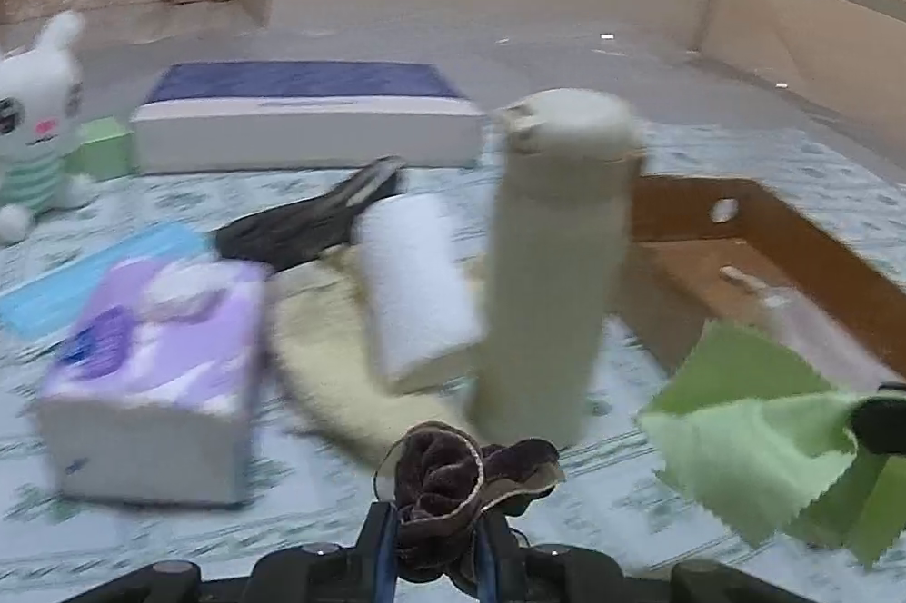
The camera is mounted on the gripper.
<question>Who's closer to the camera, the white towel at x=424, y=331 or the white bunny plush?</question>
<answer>white towel</answer>
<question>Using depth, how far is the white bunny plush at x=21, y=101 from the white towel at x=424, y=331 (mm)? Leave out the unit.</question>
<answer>393</answer>
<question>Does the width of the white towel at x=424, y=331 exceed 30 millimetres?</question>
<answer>Yes.</answer>
